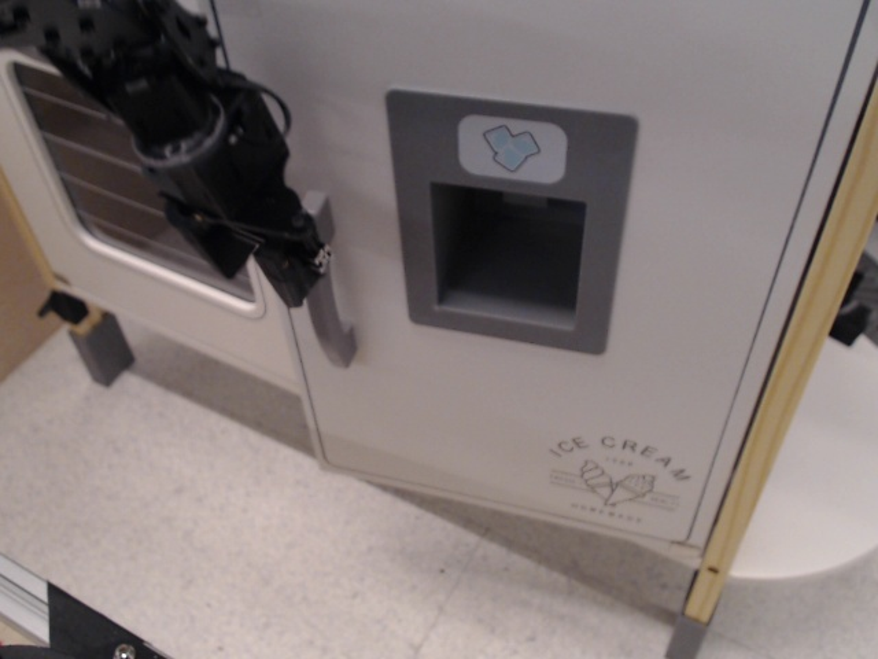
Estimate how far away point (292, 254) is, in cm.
38.6
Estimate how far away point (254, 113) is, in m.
0.361
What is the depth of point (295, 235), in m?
0.363
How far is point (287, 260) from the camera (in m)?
0.384
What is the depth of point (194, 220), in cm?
40.5
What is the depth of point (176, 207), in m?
0.405
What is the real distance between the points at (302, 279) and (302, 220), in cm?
5.5
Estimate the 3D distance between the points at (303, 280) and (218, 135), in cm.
9.8
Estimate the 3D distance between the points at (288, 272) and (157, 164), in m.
0.078
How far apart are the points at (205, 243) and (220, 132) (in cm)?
9.1
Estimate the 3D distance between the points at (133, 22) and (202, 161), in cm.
7.7
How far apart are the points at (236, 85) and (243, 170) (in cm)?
3.6
